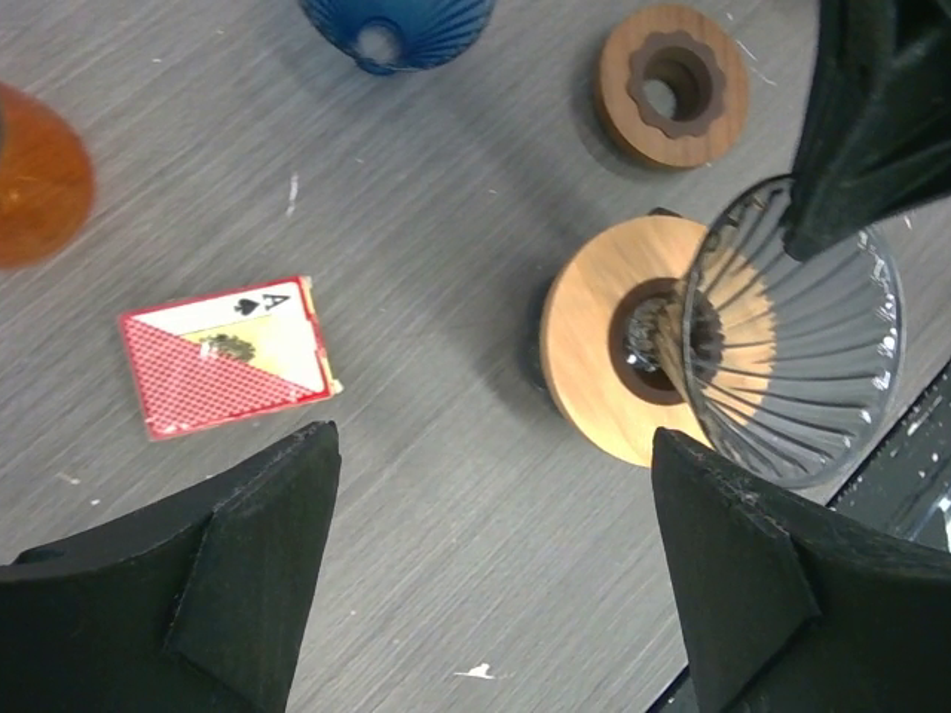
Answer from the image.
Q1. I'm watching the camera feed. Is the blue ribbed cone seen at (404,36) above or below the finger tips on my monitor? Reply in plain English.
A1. In the 2D image, the blue ribbed cone seen at (404,36) is above the finger tips.

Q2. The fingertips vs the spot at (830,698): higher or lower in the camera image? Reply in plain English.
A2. In the camera image, the fingertips appear higher than the spot at (830,698).

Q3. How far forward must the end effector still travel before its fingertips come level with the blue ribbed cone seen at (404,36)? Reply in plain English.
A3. 29.2 cm from the fingertips.

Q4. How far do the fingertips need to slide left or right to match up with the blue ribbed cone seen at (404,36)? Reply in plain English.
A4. About 5.3 cm left, I think.

